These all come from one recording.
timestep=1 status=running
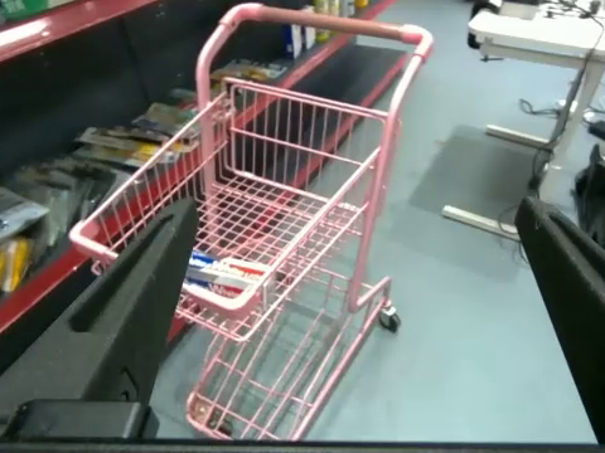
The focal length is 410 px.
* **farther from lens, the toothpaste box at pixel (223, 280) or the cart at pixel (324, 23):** cart
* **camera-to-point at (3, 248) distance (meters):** 0.83
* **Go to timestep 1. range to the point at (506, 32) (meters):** 1.14
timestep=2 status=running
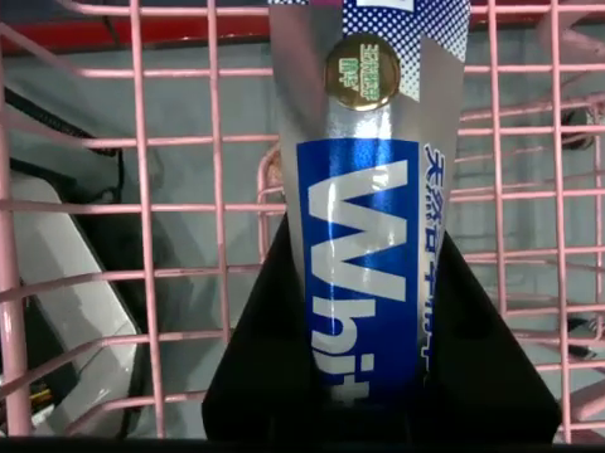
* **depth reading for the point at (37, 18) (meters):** 0.69
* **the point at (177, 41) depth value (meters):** 0.73
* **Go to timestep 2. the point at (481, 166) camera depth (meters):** 0.73
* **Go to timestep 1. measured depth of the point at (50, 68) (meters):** 1.04
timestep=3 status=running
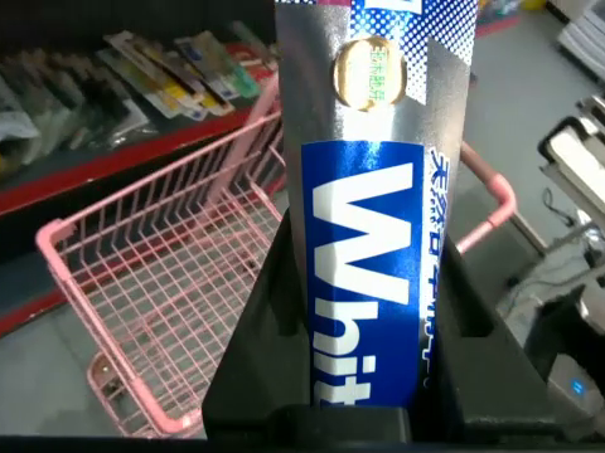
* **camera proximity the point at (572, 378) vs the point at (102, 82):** point at (102, 82)
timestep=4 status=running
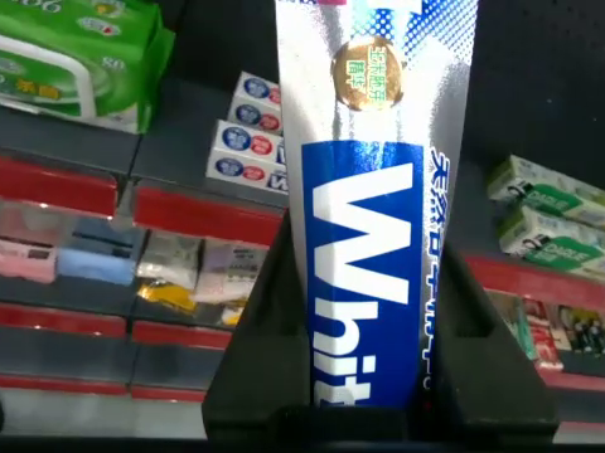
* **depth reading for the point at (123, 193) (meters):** 0.38
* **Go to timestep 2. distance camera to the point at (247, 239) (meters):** 0.77
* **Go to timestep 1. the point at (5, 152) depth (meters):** 1.02
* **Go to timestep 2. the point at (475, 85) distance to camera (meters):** 0.74
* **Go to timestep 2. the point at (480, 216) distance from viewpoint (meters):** 0.74
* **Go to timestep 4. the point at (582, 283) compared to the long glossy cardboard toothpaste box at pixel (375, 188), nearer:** long glossy cardboard toothpaste box at pixel (375, 188)
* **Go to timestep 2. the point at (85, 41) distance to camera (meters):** 0.74
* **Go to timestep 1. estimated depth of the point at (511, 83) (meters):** 2.37
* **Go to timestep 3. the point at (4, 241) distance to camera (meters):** 1.08
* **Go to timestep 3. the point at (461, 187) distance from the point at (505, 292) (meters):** 0.53
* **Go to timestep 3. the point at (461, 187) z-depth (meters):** 1.95
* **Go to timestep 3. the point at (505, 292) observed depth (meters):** 1.73
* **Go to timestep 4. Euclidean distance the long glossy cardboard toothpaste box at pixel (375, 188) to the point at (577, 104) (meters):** 0.75
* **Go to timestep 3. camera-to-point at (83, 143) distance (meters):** 0.85
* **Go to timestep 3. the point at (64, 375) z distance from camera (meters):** 1.10
